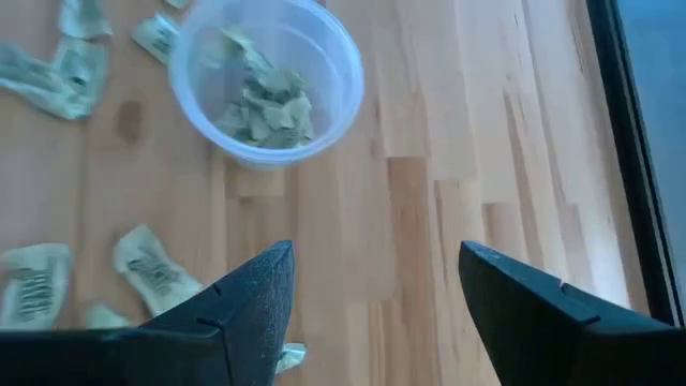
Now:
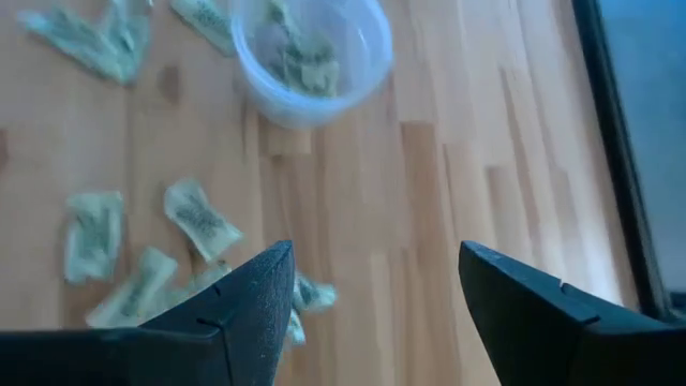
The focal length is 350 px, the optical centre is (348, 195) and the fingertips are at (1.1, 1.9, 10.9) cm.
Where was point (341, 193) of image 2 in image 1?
[316, 239]
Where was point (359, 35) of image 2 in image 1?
[330, 67]
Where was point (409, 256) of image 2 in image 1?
[393, 307]
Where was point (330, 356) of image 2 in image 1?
out of view
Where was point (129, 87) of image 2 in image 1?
[82, 127]
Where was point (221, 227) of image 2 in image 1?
[178, 282]
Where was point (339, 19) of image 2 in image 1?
[309, 49]
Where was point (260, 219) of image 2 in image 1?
[223, 269]
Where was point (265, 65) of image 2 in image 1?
[219, 112]
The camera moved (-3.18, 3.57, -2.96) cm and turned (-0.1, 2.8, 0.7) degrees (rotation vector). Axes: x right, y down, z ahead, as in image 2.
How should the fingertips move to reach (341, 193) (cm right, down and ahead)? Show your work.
Same point in image 1: (316, 239)
Lens distortion: small
Without the rotation = (316, 239) rotated by (0.1, -2.8, -0.7) degrees = (299, 239)
Disparity in y = 239 - 193 = 46 px
Pixels from centre = 239 - 195 = 44 px
Depth = (focal length * move down - pixels from centre * move ahead) / disparity = (350 * 3.57 - 44 * (-2.96)) / 46 = (1249.5 - (-130.24)) / 46 = 1379.74 / 46 = 30.0 cm
Right of the camera = (x - centre x) * depth / focal length = (341 - 348) * 30.0 / 350 = -0.6 cm
Down from the camera = (y - centre y) * depth / focal length = (193 - 195) * 30.0 / 350 = -0.2 cm
Offset = (right, down, depth) - fingertips = (-0.6, -0.2, 30.0) - (1.1, 1.9, 10.9) = (-1.7, -2.1, 19.1) cm
Is that point where the fingertips would close? no
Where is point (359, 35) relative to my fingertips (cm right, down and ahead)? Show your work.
Same point in image 1: (330, 67)
Lens distortion: small
Without the rotation = (330, 67) rotated by (0.1, -2.8, -0.7) degrees = (311, 66)
Disparity in x = 311 - 359 = -48 px
Pixels from centre = 311 - 348 = -37 px
Depth = (focal length * move right - pixels from centre * move ahead) / disparity = (350 * (-3.18) - (-37) * (-2.96)) / (-48) = (-1113 - 109.52) / (-48) = -1222.52 / (-48) = 25.5 cm
Right of the camera = (x - centre x) * depth / focal length = (359 - 348) * 25.5 / 350 = 0.8 cm
Down from the camera = (y - centre y) * depth / focal length = (35 - 195) * 25.5 / 350 = -11.7 cm
Offset = (right, down, depth) - fingertips = (0.8, -11.7, 25.5) - (1.1, 1.9, 10.9) = (-0.3, -13.6, 14.6) cm
Is that point where the fingertips would close? no
